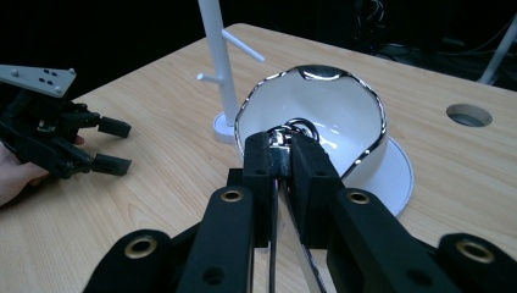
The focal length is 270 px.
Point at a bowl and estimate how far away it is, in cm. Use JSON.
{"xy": [315, 93], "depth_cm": 28.3}
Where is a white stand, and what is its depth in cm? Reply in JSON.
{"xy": [217, 34], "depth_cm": 27.8}
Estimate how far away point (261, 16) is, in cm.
124.1
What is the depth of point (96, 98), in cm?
48.8
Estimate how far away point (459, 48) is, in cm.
163.8
